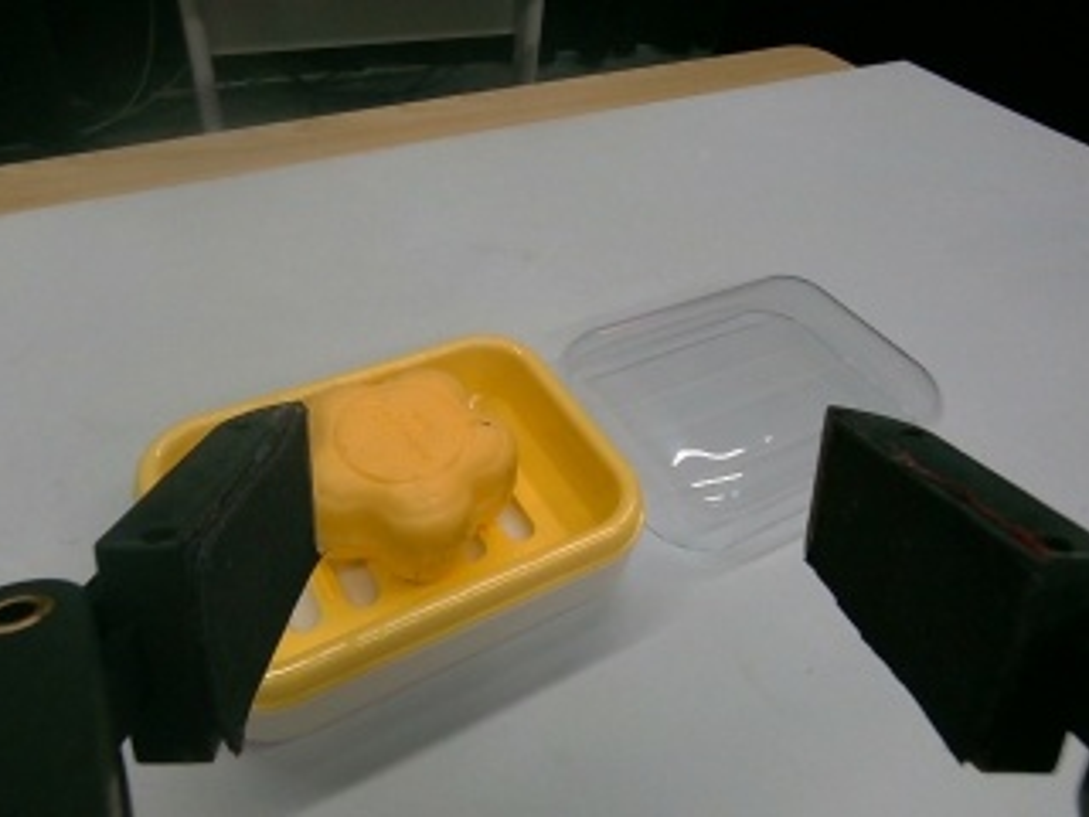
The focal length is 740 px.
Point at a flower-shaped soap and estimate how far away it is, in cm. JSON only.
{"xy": [413, 451], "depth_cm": 20.2}
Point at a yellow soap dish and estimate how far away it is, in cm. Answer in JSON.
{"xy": [382, 628], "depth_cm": 17.6}
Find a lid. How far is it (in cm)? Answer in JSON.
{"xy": [709, 379], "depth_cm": 30.0}
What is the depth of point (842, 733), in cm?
20.2
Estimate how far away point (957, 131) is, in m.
0.491
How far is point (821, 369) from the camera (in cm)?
30.9
